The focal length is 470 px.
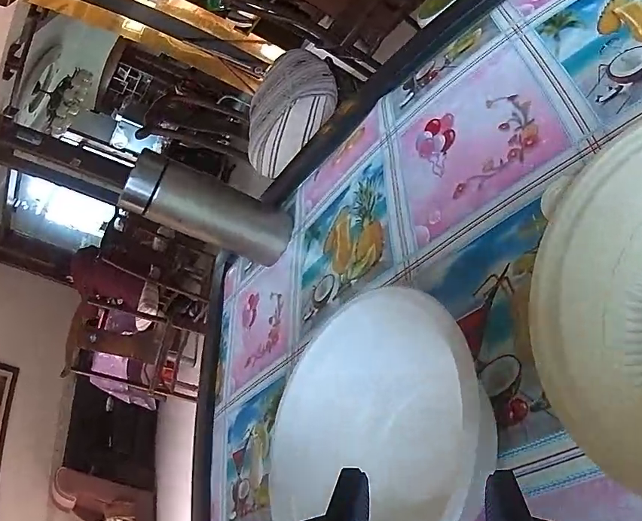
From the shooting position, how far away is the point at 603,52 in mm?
228

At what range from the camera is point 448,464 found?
20.6 cm

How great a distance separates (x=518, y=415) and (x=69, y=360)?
2.363 meters

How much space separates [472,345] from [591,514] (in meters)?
0.109

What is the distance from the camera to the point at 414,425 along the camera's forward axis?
238mm

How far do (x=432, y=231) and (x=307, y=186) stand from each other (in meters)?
0.245

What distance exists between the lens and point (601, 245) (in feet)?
0.493

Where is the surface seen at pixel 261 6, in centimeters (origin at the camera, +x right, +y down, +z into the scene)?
(-29.7, -106.4, 171.8)

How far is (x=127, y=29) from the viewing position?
9.119ft

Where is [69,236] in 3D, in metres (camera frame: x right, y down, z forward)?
(-2.776, -0.399, 4.580)

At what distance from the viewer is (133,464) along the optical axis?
11.606 ft

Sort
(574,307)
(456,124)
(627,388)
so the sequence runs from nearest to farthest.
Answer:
1. (627,388)
2. (574,307)
3. (456,124)

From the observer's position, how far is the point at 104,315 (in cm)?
245.6

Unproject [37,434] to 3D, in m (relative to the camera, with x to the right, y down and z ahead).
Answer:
(-2.973, 1.496, 3.826)

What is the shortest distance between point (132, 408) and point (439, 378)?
167.54 inches

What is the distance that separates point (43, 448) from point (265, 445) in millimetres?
4671

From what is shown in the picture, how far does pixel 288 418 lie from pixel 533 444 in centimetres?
13.9

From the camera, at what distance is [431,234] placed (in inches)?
11.66

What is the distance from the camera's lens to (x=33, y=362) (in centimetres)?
421.1

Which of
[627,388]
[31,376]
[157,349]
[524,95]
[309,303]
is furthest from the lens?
[31,376]

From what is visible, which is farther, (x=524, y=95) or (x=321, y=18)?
(x=321, y=18)

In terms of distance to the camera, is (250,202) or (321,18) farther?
(321,18)

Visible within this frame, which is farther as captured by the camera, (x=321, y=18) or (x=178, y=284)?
(x=178, y=284)
